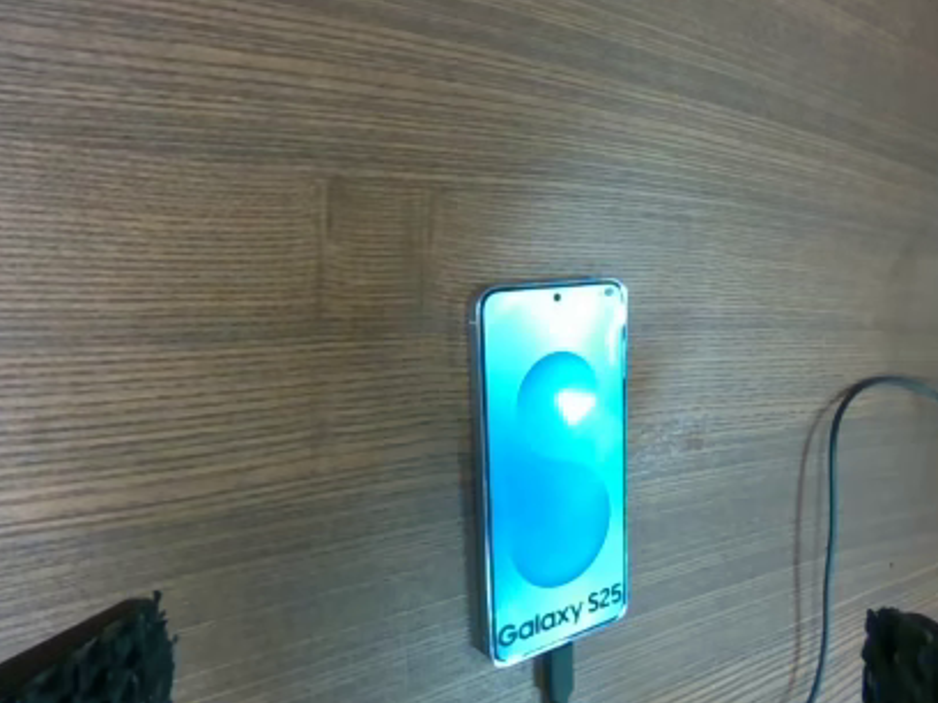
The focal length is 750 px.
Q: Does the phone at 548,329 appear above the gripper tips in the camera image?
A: Yes
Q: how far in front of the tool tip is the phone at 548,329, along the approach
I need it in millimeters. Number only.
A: 186
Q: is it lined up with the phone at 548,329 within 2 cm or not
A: No
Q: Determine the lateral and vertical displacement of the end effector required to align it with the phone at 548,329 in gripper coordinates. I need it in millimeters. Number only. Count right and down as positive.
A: (6, 32)
